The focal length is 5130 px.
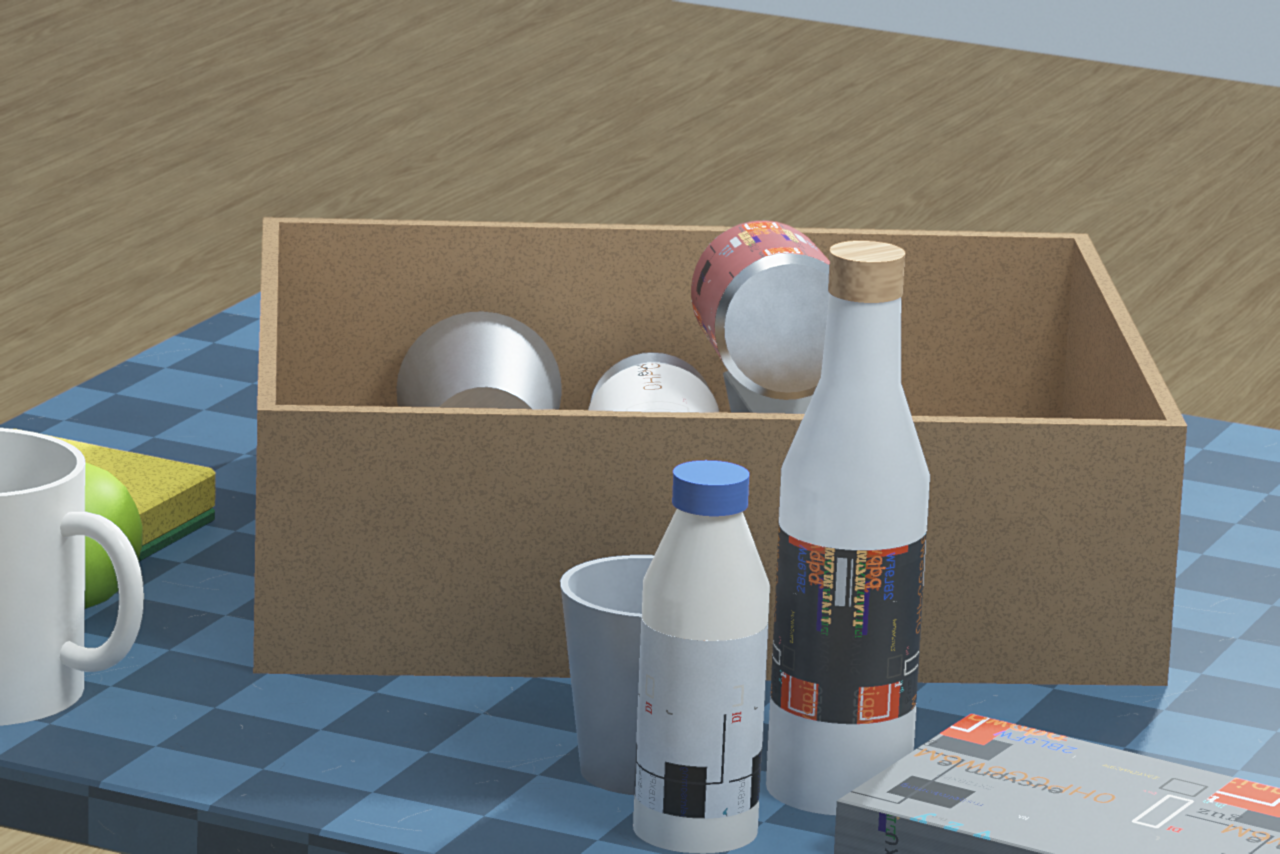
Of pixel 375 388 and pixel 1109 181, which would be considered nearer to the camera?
pixel 375 388

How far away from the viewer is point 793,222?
607.8 centimetres

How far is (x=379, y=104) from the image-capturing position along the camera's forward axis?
6531mm

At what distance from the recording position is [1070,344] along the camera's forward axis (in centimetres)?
249.5

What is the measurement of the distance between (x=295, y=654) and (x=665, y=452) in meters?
0.183

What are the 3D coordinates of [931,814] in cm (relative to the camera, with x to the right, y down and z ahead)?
(11.6, 15.4, 203.3)

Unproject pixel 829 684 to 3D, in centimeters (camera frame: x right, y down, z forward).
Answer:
(7.7, 10.4, 207.7)

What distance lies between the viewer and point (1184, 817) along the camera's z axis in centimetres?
204.0

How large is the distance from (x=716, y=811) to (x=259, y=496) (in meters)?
0.275

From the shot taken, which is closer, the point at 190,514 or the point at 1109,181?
the point at 190,514

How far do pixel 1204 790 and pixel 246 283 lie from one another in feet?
12.327

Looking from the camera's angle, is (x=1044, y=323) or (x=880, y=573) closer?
(x=880, y=573)

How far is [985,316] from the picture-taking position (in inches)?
98.38

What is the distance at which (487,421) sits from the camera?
2192mm

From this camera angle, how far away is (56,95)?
21.365 ft

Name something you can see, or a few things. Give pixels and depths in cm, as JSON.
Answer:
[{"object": "can", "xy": [765, 307], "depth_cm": 227.9}, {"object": "bottle", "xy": [702, 670], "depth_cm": 202.6}]

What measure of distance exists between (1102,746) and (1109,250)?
154.99 inches

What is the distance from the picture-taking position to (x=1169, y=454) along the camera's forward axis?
7.270 feet
